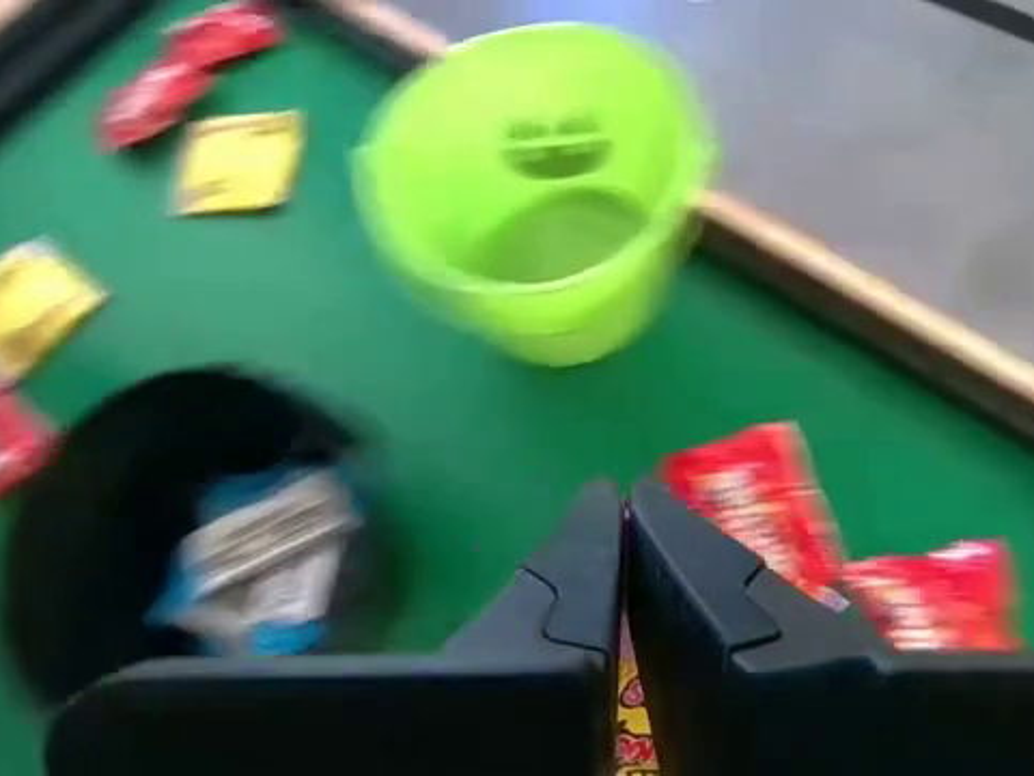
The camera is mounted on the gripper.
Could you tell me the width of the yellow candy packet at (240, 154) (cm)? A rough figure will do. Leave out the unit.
9

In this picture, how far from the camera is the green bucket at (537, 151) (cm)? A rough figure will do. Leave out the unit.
39

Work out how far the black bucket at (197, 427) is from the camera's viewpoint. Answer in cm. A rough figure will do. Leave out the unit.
32

